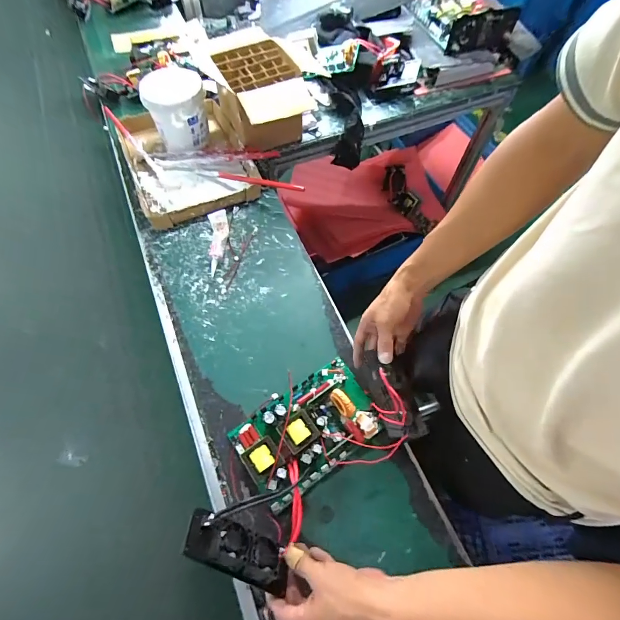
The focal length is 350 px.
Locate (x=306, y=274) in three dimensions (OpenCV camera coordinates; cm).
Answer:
(-0.7, -6.7, 65.5)

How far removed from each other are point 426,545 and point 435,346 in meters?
0.296

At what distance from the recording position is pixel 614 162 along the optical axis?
0.712ft

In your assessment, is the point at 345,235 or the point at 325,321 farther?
the point at 345,235

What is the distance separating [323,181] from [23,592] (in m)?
1.695

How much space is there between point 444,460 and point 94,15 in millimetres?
1588

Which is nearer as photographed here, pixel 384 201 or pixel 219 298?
pixel 219 298

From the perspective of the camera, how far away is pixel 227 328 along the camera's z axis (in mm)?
603

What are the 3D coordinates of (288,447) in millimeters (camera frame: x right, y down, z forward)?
(-30, 193, 491)

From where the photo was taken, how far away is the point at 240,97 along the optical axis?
2.228ft

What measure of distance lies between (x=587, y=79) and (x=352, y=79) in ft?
2.366

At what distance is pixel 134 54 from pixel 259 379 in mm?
935

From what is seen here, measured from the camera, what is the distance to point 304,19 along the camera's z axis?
0.969 meters

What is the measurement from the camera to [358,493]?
496 mm

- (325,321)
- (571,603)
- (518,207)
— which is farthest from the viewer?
(325,321)

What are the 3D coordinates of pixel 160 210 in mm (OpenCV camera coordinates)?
(-311, -206, 725)

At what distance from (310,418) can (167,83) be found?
2.440 ft

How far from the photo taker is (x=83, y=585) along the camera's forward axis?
115.3cm

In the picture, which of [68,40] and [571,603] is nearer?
[571,603]

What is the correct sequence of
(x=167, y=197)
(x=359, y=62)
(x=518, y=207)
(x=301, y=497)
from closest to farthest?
(x=518, y=207) < (x=301, y=497) < (x=167, y=197) < (x=359, y=62)

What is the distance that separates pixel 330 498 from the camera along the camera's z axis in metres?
0.489

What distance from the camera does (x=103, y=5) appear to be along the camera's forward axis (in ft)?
3.696

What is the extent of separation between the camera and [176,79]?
75.4 cm
